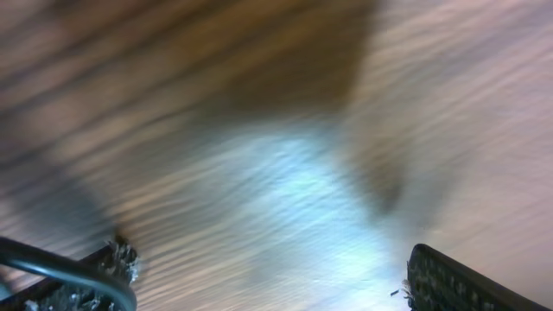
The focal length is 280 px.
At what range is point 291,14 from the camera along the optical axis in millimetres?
61

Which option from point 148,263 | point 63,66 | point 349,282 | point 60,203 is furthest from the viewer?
point 349,282

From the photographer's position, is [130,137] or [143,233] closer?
[130,137]

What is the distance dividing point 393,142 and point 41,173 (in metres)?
0.100

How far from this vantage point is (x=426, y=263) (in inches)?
3.36

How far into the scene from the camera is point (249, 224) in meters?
0.098

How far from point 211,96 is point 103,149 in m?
0.032

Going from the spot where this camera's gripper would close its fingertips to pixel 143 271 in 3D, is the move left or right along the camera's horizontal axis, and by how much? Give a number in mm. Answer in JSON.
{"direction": "left", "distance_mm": 49}

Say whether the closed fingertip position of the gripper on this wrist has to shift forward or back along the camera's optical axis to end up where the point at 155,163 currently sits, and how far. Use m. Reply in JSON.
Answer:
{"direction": "back", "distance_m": 0.017}

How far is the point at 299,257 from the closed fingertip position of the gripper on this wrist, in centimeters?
2.3

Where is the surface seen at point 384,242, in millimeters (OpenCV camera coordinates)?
(46, 37, 116)

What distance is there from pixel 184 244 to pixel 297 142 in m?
0.055

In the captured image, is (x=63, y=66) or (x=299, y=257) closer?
(x=63, y=66)

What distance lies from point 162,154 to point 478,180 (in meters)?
0.109

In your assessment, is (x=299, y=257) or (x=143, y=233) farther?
(x=299, y=257)

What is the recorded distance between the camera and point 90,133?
0.070 m

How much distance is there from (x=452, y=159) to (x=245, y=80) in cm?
7.4

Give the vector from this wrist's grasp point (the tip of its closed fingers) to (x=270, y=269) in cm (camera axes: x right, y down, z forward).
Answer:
(-0.1, 1.3, 2.1)

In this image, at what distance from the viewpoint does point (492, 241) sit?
12.8 cm

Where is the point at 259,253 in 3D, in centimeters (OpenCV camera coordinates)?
(-0.6, 3.8, 10.8)

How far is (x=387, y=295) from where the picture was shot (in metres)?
0.143

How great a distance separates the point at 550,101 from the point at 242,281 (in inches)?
4.90

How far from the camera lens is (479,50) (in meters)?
0.072

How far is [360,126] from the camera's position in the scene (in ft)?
0.265

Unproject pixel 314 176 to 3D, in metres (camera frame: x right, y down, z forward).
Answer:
(0.013, 0.007, 0.090)

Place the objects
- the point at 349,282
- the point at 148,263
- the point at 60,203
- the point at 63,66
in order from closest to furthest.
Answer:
the point at 63,66 → the point at 60,203 → the point at 148,263 → the point at 349,282

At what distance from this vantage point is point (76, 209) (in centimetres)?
8.3
